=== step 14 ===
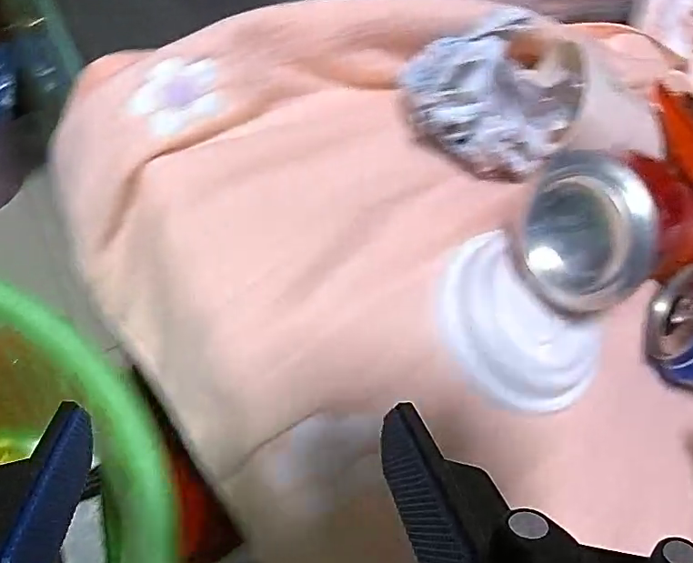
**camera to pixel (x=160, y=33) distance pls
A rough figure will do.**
around 0.29 m

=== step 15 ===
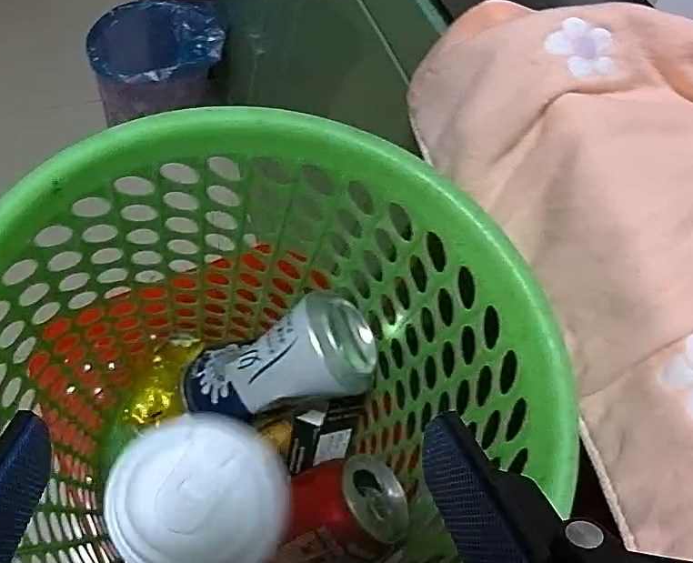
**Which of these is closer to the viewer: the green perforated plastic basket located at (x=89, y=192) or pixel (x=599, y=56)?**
the green perforated plastic basket located at (x=89, y=192)

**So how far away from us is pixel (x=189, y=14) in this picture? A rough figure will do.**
around 0.95 m

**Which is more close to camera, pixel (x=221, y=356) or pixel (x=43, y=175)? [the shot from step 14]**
pixel (x=221, y=356)

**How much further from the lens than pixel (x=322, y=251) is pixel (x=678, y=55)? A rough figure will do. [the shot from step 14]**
around 0.16 m

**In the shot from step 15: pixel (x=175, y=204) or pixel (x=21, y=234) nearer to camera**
pixel (x=21, y=234)

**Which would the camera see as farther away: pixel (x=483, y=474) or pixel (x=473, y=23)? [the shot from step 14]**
pixel (x=473, y=23)

